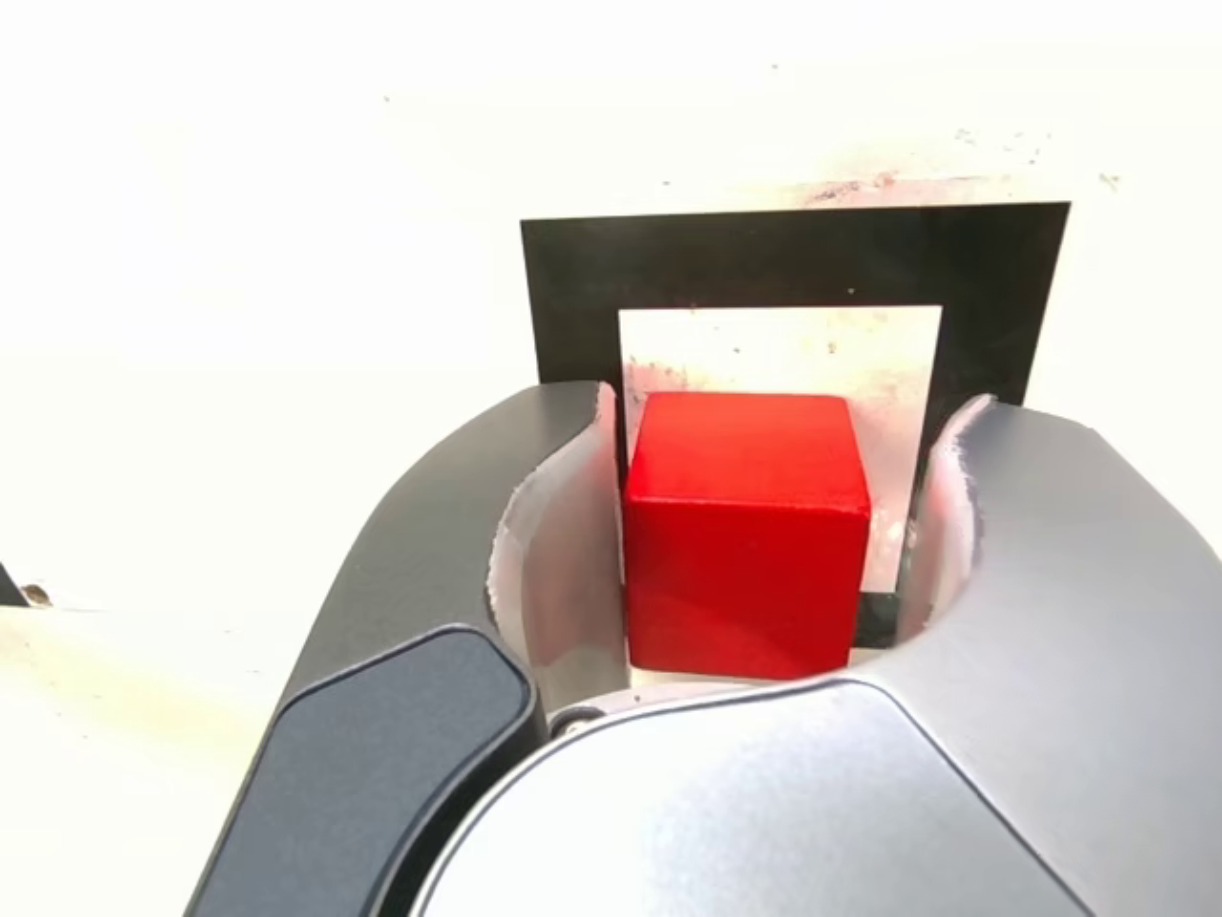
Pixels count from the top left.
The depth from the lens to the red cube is 11.9 cm.
